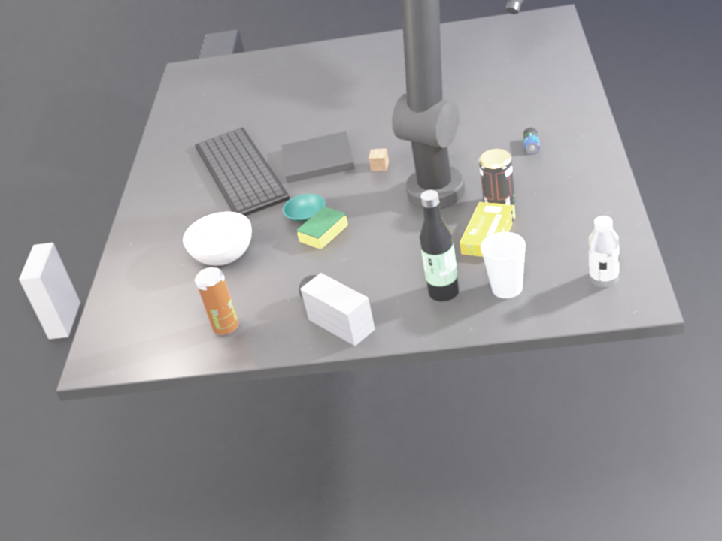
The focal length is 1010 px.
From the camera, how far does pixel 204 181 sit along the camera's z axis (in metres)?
2.403

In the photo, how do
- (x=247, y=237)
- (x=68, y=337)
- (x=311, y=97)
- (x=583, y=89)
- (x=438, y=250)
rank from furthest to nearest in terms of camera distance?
(x=68, y=337), (x=311, y=97), (x=583, y=89), (x=247, y=237), (x=438, y=250)

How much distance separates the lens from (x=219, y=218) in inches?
86.09

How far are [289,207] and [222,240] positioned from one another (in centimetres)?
16.7

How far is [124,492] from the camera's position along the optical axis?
283.8cm

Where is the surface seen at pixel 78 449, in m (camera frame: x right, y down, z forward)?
(-0.840, 0.534, 2.996)

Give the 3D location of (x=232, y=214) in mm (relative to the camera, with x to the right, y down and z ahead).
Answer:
(-277, -121, 2175)

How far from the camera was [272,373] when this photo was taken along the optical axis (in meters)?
1.880

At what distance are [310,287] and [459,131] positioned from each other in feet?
2.248

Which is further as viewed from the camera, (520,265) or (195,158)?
(195,158)

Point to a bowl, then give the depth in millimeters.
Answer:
[303,207], 2245 millimeters

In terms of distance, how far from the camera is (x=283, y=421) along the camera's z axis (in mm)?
2949

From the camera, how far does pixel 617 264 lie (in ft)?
6.142

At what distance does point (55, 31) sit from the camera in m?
5.424

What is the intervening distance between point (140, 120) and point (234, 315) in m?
2.757

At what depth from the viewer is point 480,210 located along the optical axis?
6.840 feet

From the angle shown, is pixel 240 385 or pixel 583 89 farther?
pixel 240 385

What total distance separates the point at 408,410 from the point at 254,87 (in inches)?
39.73
